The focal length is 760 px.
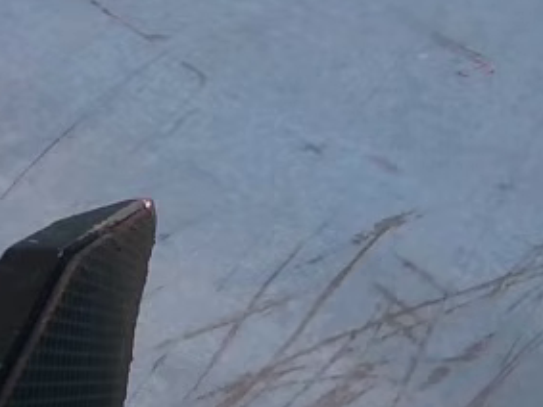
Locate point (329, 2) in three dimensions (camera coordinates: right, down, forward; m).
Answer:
(0.016, -0.054, 0.200)

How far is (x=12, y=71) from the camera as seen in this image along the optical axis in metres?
0.19

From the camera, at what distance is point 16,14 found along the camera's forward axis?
20.2cm

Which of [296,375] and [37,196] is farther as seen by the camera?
[37,196]

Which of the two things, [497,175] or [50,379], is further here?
[497,175]

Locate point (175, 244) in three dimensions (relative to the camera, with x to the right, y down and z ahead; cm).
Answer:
(-1.9, 0.8, 15.1)

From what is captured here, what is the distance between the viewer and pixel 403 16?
19.6 centimetres

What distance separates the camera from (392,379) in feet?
0.43

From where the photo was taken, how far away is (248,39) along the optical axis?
0.628ft

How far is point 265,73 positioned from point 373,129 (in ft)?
0.10

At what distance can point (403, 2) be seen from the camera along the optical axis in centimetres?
20.0

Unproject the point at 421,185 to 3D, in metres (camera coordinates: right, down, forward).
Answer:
(0.032, -0.004, 0.159)

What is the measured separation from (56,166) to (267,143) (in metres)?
0.05

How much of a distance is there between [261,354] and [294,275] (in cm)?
1.7

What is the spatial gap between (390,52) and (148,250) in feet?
0.34

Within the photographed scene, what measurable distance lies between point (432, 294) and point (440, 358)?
0.01 m

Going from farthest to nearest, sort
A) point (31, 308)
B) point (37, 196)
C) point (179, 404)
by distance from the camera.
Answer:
1. point (37, 196)
2. point (179, 404)
3. point (31, 308)

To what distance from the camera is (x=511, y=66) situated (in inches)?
7.18

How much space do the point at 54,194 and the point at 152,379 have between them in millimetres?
48

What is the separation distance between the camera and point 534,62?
183mm

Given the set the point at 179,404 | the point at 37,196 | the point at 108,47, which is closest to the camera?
the point at 179,404

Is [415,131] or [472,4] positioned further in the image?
[472,4]

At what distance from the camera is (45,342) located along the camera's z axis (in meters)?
0.07
